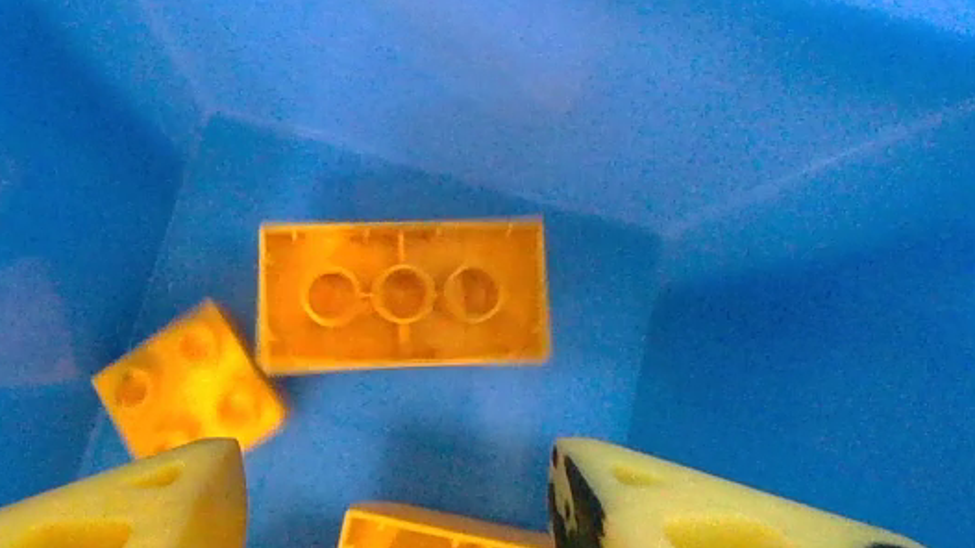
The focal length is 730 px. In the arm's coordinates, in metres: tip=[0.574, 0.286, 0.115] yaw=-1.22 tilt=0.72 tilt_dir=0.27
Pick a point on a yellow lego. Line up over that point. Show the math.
Yellow lego: at (383, 293)
Where the gripper would land: (371, 439)
Offset right in the picture ≈ 0.002 m
Offset up in the picture ≈ 0.031 m
Picture right, in the arm's axes = (cos(yaw), sin(yaw)) = (cos(-1.22), sin(-1.22)) = (0.344, -0.939)
Picture up, in the arm's axes = (-sin(yaw), cos(yaw)) = (0.939, 0.344)
Move = offset right × picture right + offset up × picture up = 0.002 × (0.344, -0.939) + 0.031 × (0.939, 0.344) = (0.030, 0.009) m
Goal = tip + move = (0.574, 0.286) + (0.030, 0.009) = (0.604, 0.295) m
Distance to move = √(0.030² + 0.009²) = 0.031 m
Already lined up (within 0.02 m)? 0.031 ≥ 0.02, so no
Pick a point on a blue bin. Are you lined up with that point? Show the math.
Blue bin: at (34, 117)
Where the gripper would land: (371, 439)
Offset right in the picture ≈ -0.053 m
Offset up in the picture ≈ 0.049 m
Picture right, in the arm's axes = (cos(yaw), sin(yaw)) = (cos(-1.22), sin(-1.22)) = (0.344, -0.939)
Picture up, in the arm's axes = (-sin(yaw), cos(yaw)) = (0.939, 0.344)
Move = offset right × picture right + offset up × picture up = -0.053 × (0.344, -0.939) + 0.049 × (0.939, 0.344) = (0.028, 0.067) m
Goal = tip + move = (0.574, 0.286) + (0.028, 0.067) = (0.602, 0.353) m
Distance to move = √(0.028² + 0.067²) = 0.073 m
Lined up (within 0.02 m)? 0.073 ≥ 0.02, so no
